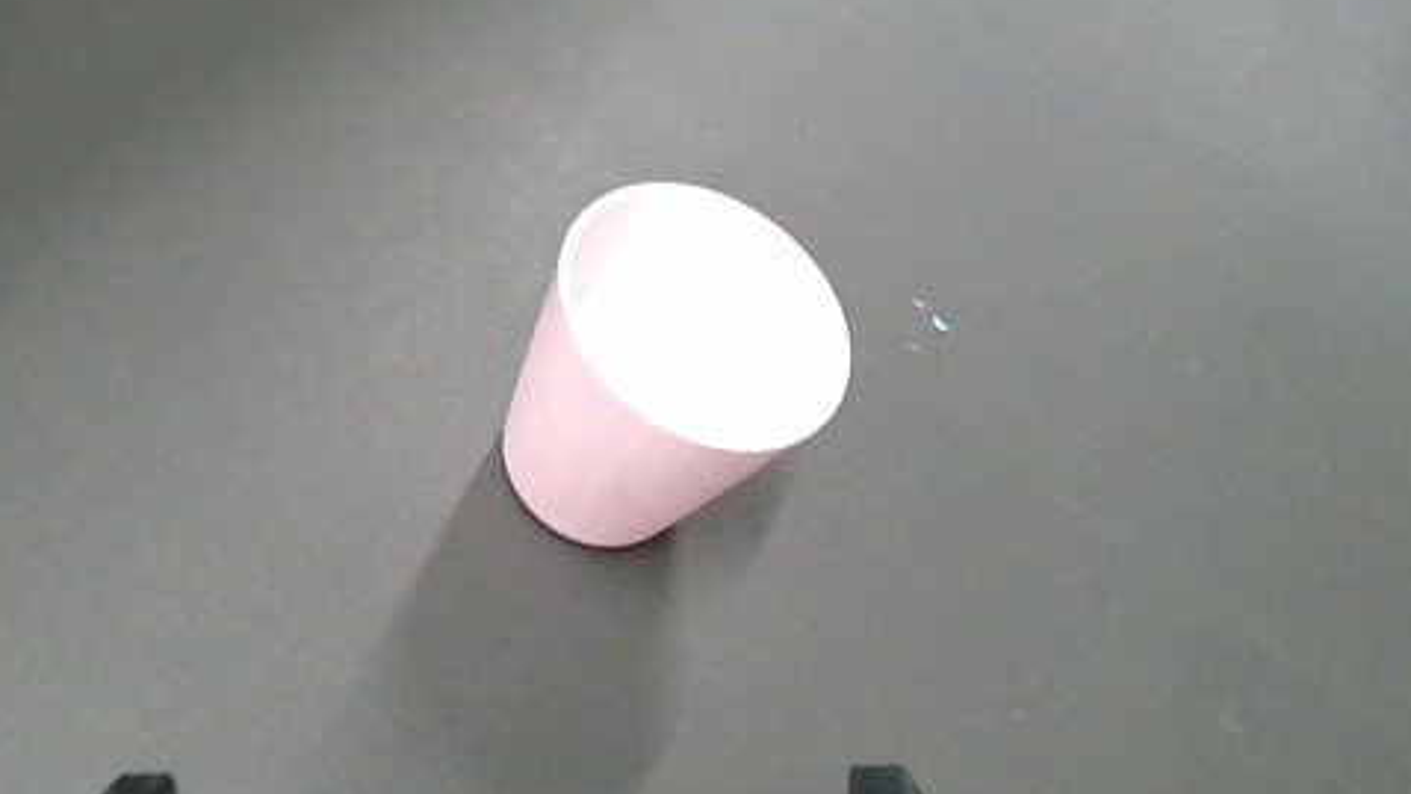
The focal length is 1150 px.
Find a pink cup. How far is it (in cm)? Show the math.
Position in the image: (689, 349)
Edge pixels: (630, 543), (741, 203)
Size in the image = √((741 - 630)² + (543 - 203)²) = 358 px
Real size ≈ 9.4 cm
Depth = focal length × real size / size in the image = 1150 × 9.4 / 358 = 30.2 cm
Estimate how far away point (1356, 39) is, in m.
0.686
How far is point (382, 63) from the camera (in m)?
0.384
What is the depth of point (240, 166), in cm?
34.2
